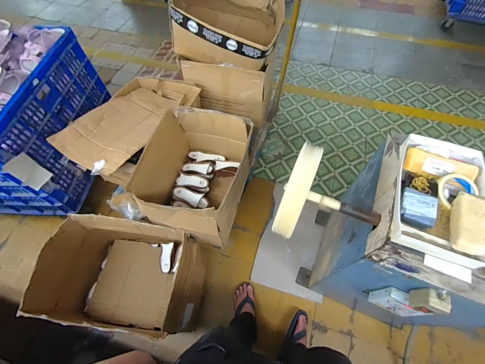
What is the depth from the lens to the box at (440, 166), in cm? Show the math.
Opposite edges: (404, 156), (476, 179)
True span parallel to the image plane ≈ 19.8 cm
Span in the image = √((476 - 404)² + (179 - 156)²) = 76 px
Focal length ≈ 240 px
Distance from the camera = focal length × true span / span in the image = 240 × 19.8 / 76 = 62.5 cm
